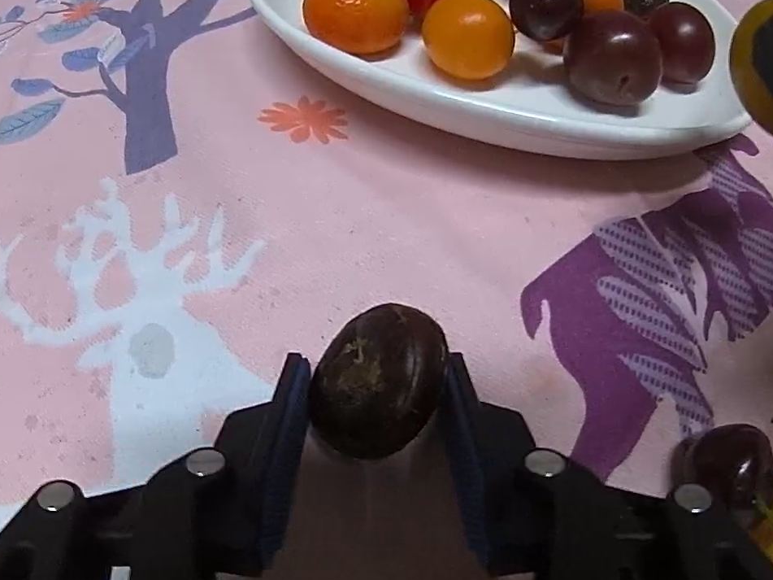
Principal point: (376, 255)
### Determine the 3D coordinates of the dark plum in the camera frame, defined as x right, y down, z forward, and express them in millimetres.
[85, 52, 87]

